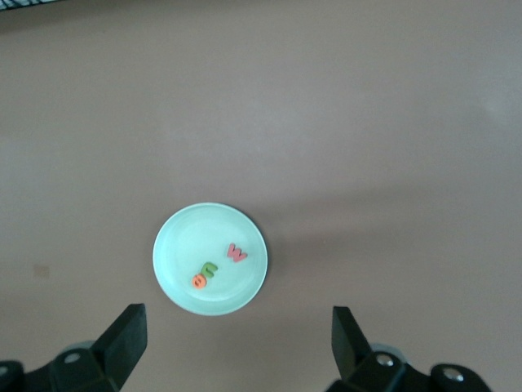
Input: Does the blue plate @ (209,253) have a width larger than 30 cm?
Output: No
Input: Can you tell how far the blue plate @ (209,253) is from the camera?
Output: 0.563 m, roughly.
